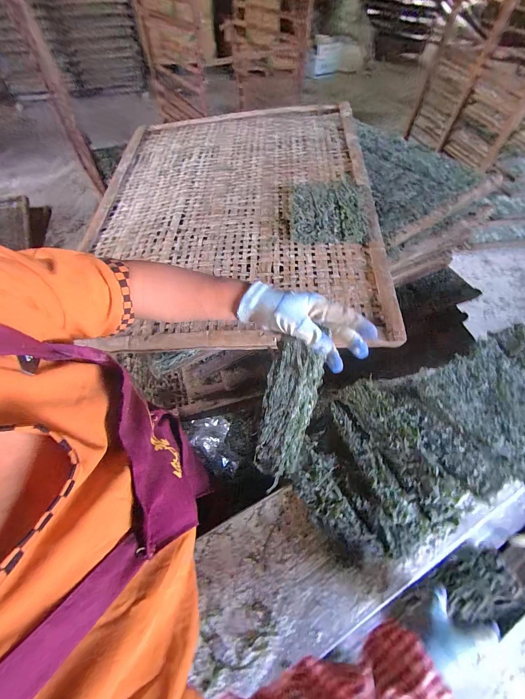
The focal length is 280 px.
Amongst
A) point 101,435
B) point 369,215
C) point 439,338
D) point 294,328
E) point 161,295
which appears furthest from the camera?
point 439,338

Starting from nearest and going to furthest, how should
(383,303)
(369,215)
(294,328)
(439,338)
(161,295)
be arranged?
(294,328), (161,295), (383,303), (369,215), (439,338)

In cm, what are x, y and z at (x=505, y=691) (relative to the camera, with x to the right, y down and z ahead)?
(34.5, 48.7, 39.4)

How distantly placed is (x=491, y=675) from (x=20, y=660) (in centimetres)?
61.2

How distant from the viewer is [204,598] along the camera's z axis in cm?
43.3

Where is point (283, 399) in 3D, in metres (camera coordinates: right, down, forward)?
(0.029, 0.070, 0.385)

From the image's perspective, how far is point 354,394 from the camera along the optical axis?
0.513 metres

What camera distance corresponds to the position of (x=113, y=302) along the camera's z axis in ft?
1.138

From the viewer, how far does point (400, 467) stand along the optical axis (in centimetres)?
45.8

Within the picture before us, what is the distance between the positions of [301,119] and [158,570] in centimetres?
126.9

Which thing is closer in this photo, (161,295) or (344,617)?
(161,295)

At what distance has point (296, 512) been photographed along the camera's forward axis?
50.0 centimetres

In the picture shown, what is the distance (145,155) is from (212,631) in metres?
1.297

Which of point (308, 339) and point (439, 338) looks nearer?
point (308, 339)

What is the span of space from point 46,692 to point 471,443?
1.906 feet

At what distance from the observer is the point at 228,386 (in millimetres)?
755

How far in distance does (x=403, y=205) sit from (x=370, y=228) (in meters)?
0.279

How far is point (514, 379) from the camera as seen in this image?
2.069 ft

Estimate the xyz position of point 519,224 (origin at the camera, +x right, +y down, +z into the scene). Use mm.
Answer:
(1822, -891, 1970)

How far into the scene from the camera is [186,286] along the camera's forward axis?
1.230 feet

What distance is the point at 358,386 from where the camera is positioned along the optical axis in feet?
1.688

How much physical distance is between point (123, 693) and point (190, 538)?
0.130 m

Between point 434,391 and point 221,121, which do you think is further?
point 221,121
